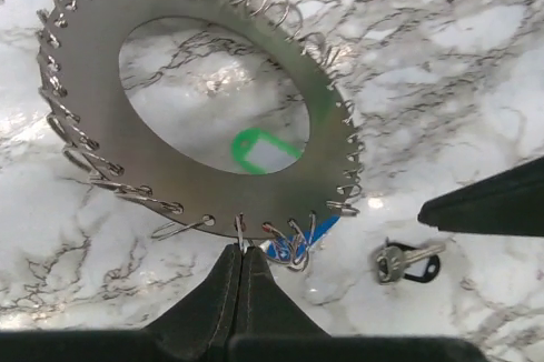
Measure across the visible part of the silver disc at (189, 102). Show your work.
Physical span ≈ 13.1 cm
Opposite edges: (43, 31), (346, 180)
Span in the image = √((346 - 43)² + (180 - 31)²) = 338 px
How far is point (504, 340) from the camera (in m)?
0.322
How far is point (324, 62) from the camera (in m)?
0.247
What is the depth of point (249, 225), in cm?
15.7
